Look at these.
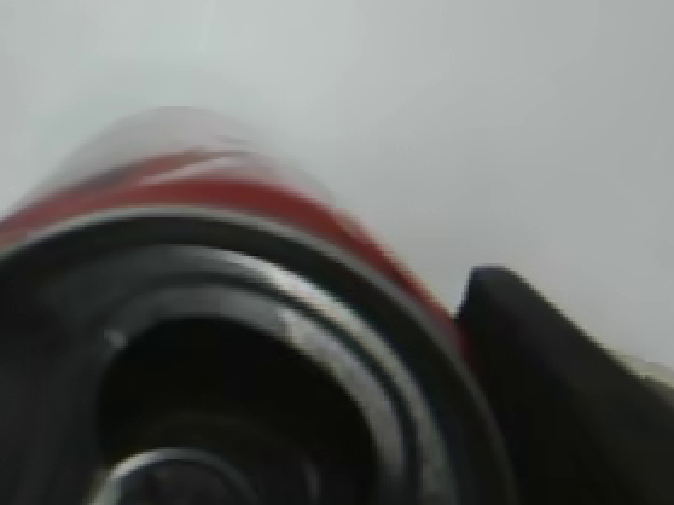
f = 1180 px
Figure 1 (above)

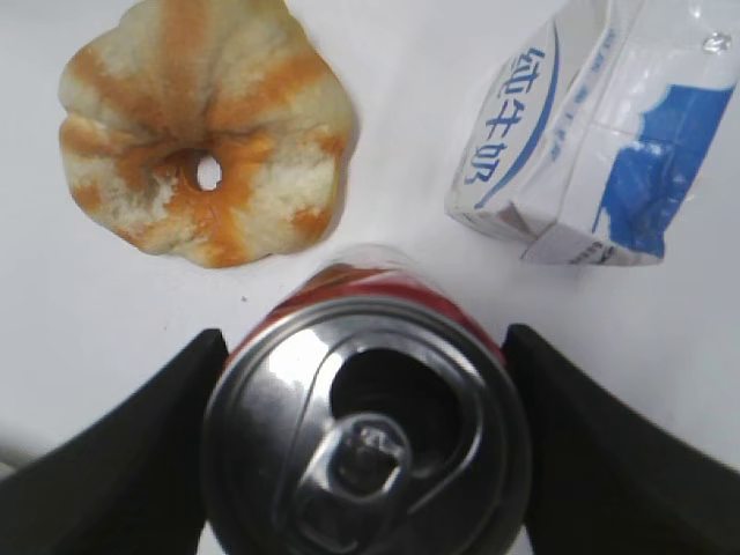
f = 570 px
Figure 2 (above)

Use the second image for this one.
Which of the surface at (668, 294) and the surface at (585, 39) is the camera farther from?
surface at (668, 294)
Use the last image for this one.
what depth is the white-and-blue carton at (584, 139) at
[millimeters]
132
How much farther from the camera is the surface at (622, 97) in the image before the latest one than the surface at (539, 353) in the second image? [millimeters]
164
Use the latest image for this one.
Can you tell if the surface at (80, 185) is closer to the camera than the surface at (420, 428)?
no
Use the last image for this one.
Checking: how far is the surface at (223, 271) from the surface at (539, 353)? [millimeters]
157
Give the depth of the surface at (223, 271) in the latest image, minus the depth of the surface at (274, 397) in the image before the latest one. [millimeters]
139
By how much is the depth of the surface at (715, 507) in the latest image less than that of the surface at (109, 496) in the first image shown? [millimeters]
28
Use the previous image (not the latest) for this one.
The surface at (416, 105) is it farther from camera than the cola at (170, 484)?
yes
